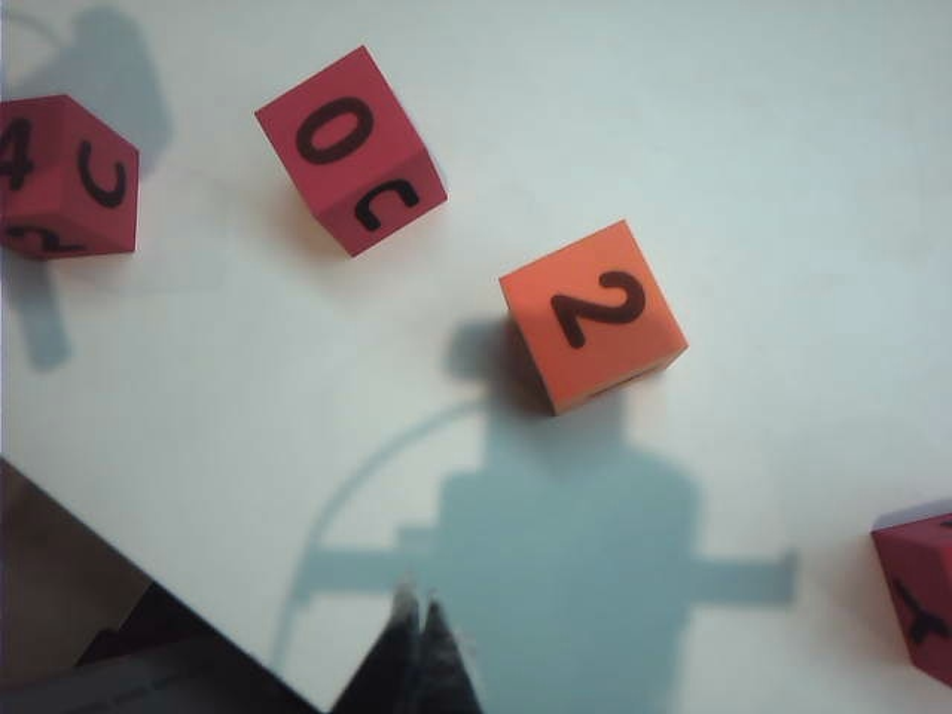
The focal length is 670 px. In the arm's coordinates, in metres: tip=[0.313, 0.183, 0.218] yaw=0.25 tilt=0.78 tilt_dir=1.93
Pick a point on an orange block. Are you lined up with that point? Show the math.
Orange block: pixel (589, 311)
Spot straight below the gripper: (513, 546)
Offset right in the picture ≈ 0.030 m
Offset up in the picture ≈ 0.084 m
Picture right, in the arm's axes = (cos(yaw), sin(yaw)) = (cos(0.25), sin(0.25)) = (0.969, 0.247)
Picture up, in the arm's axes = (-sin(yaw), cos(yaw)) = (-0.247, 0.969)
Move = offset right × picture right + offset up × picture up = 0.030 × (0.969, 0.247) + 0.084 × (-0.247, 0.969) = (0.008, 0.089) m
Target = tip + move = (0.313, 0.183) + (0.008, 0.089) = (0.321, 0.272) m
Distance to move = √(0.008² + 0.089²) = 0.089 m
Lined up (within 0.02 m)? 0.089 ≥ 0.02, so no
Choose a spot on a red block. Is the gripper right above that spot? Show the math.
Red block: pixel (342, 134)
Spot straight below the gripper: (513, 546)
Offset right in the picture ≈ -0.064 m
Offset up in the picture ≈ 0.155 m
Picture right, in the arm's axes = (cos(yaw), sin(yaw)) = (cos(0.25), sin(0.25)) = (0.969, 0.247)
Picture up, in the arm's axes = (-sin(yaw), cos(yaw)) = (-0.247, 0.969)
Move = offset right × picture right + offset up × picture up = -0.064 × (0.969, 0.247) + 0.155 × (-0.247, 0.969) = (-0.100, 0.134) m
Target = tip + move = (0.313, 0.183) + (-0.100, 0.134) = (0.213, 0.317) m
Distance to move = √((-0.100)² + 0.134²) = 0.167 m
Lined up (within 0.02 m)? 0.167 ≥ 0.02, so no
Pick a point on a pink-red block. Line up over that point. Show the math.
Pink-red block: pixel (914, 549)
Spot straight below the gripper: (513, 546)
Offset right in the picture ≈ 0.139 m
Offset up in the picture ≈ 0.005 m
Picture right, in the arm's axes = (cos(yaw), sin(yaw)) = (cos(0.25), sin(0.25)) = (0.969, 0.247)
Picture up, in the arm's axes = (-sin(yaw), cos(yaw)) = (-0.247, 0.969)
Move = offset right × picture right + offset up × picture up = 0.139 × (0.969, 0.247) + 0.005 × (-0.247, 0.969) = (0.133, 0.039) m
Target = tip + move = (0.313, 0.183) + (0.133, 0.039) = (0.446, 0.222) m
Distance to move = √(0.133² + 0.039²) = 0.139 m
Lined up before the move (within 0.02 m)? 0.139 ≥ 0.02, so no
